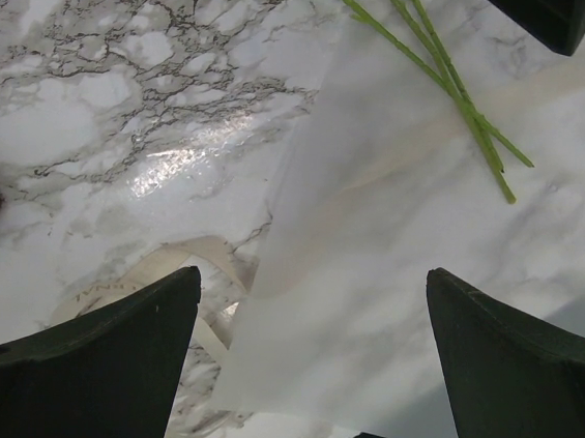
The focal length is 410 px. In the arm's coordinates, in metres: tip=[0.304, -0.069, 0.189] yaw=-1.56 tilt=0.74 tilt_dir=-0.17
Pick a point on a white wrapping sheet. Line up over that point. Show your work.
White wrapping sheet: pixel (389, 197)
Where the gripper would land: (285, 216)
Gap right in the image: about 0.084 m
Gap up in the image: about 0.014 m
Image right, in the arm's axes = (cos(yaw), sin(yaw)) = (cos(-1.56), sin(-1.56)) = (0.011, -1.000)
Image up, in the arm's axes = (-sin(yaw), cos(yaw)) = (1.000, 0.011)
Move = gap right * image right + gap up * image up = 0.084 * (0.011, -1.000) + 0.014 * (1.000, 0.011) = (0.015, -0.084) m
Goal = tip + move = (0.304, -0.069) + (0.015, -0.084) = (0.319, -0.153) m
Distance to move = sqrt(0.015^2 + (-0.084)^2) = 0.085 m
Lined up already (within 0.02 m)? 0.085 >= 0.02, so no
